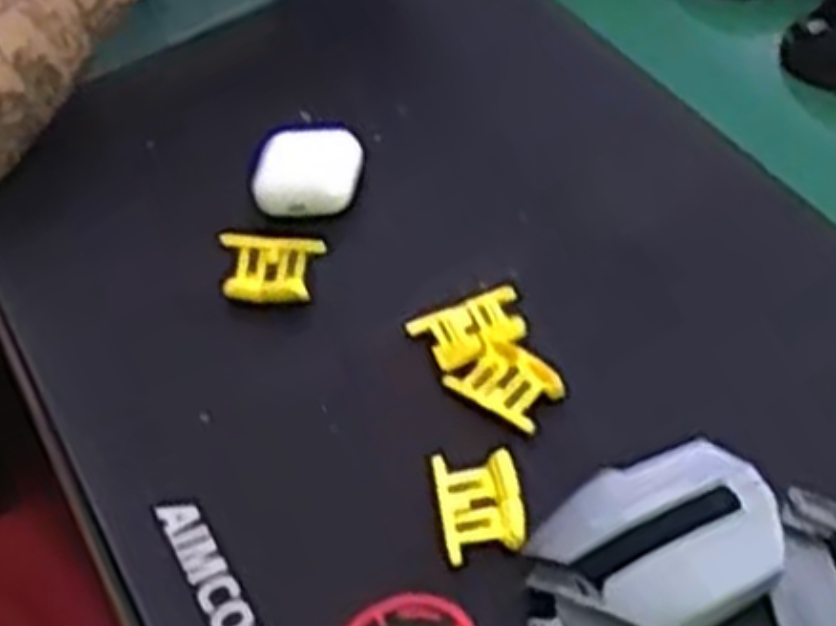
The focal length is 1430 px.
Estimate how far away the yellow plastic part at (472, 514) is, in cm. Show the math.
Edge pixels: (438, 454), (460, 567)
Real size: about 3.9 cm
Size in the image = sqrt((460 - 438)^2 + (567 - 454)^2) = 115 px
Distance = focal length * real size / size in the image = 1430 * 3.9 / 115 = 48.5 cm
